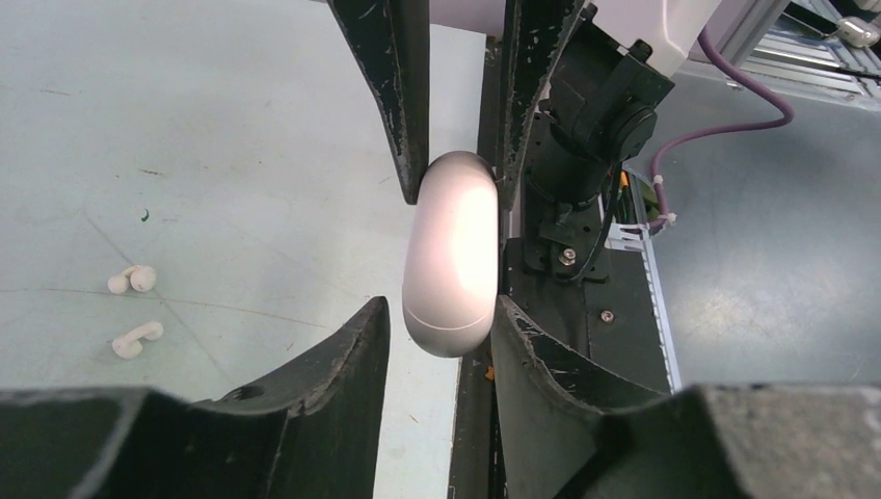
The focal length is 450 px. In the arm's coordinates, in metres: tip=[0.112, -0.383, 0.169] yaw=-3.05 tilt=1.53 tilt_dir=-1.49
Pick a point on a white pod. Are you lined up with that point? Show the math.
White pod: at (451, 270)
Where the gripper would land if it went straight down: (436, 303)
Error right in the image ≈ -0.001 m
Error up in the image ≈ -0.016 m, after correcting for the viewing angle (in raw pixels, the point is above the landing spot)
Image right, in the arm's axes = (cos(yaw), sin(yaw)) = (cos(-3.05), sin(-3.05)) = (-0.996, -0.091)
Image up, in the arm's axes = (-sin(yaw), cos(yaw)) = (0.091, -0.996)
Move = error right · image right + error up · image up = -0.001 · (-0.996, -0.091) + (-0.016) · (0.091, -0.996) = (0.000, 0.016) m
Target = tip + move = (0.112, -0.383) + (0.000, 0.016) = (0.112, -0.367) m
Distance to move = √(0.000² + 0.016²) = 0.016 m
Lined up (within 0.02 m)? 0.016 < 0.02, so yes
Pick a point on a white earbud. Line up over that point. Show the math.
White earbud: at (127, 345)
Where the gripper would land if it went straight down: (436, 303)
Error right in the image ≈ -0.172 m
Error up in the image ≈ 0.042 m, after correcting for the viewing angle (in raw pixels, the point is below the landing spot)
Image right, in the arm's axes = (cos(yaw), sin(yaw)) = (cos(-3.05), sin(-3.05)) = (-0.996, -0.091)
Image up, in the arm's axes = (-sin(yaw), cos(yaw)) = (0.091, -0.996)
Move = error right · image right + error up · image up = -0.172 · (-0.996, -0.091) + 0.042 · (0.091, -0.996) = (0.175, -0.026) m
Target = tip + move = (0.112, -0.383) + (0.175, -0.026) = (0.287, -0.409) m
Distance to move = √(0.175² + (-0.026)²) = 0.177 m
Lined up already (within 0.02 m)? 0.177 ≥ 0.02, so no
